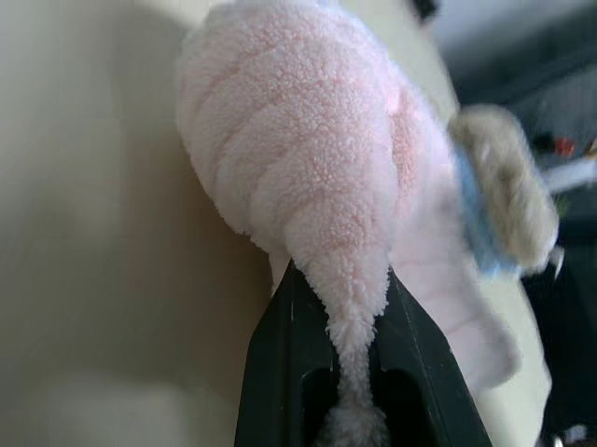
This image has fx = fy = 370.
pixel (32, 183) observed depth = 78 millimetres
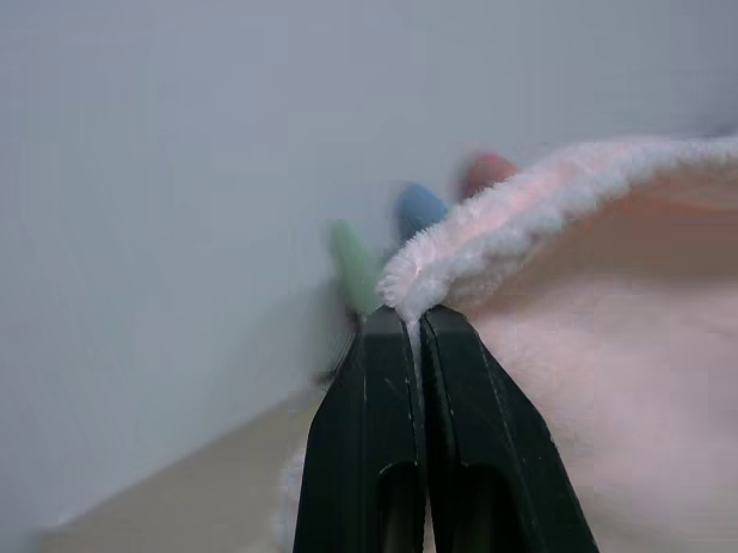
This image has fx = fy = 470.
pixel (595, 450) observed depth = 104 millimetres
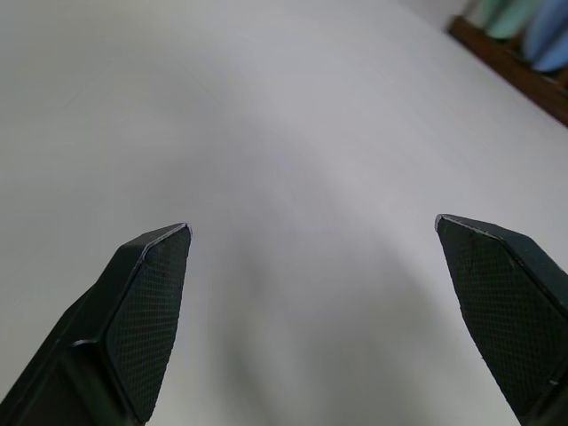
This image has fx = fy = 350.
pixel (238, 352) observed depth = 127 millimetres
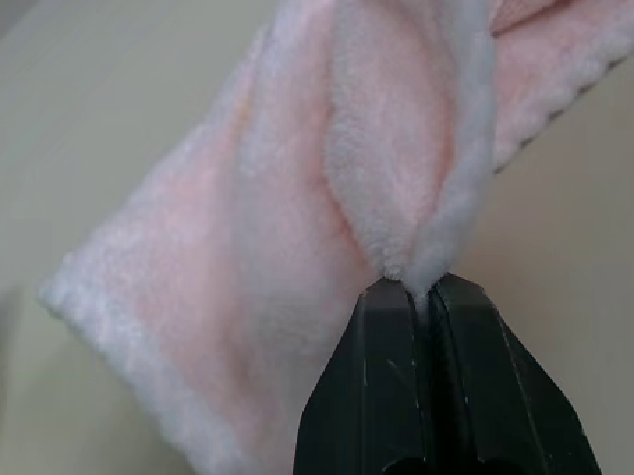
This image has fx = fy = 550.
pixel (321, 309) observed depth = 104 millimetres
